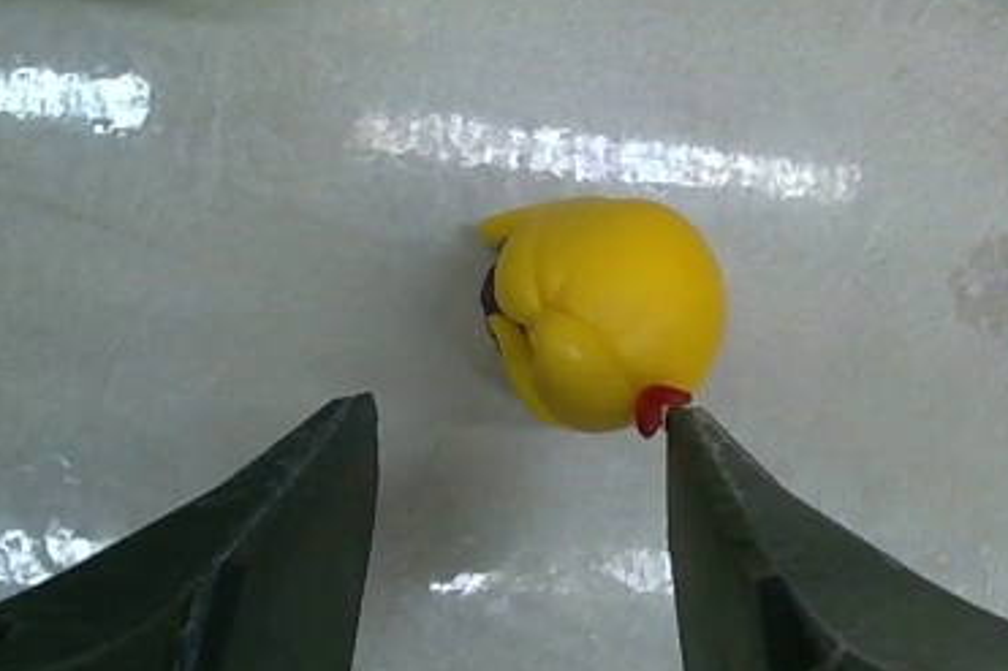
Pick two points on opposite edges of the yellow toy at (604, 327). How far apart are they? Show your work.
Physical size ≈ 3.4 cm
Edge pixels: (604, 199), (604, 430)
Size in the image = 430 - 199 = 231 px
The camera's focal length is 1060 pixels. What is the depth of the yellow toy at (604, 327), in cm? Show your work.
Depth = focal length · physical size / size in the image = 1060 · 3.4 / 231 = 15.6 cm
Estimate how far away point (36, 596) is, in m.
0.08
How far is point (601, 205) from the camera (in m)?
0.16
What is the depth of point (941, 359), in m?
0.23
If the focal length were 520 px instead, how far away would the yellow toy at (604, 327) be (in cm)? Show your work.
Depth = focal length · physical size / size in the image = 520 · 3.4 / 231 = 7.7 cm
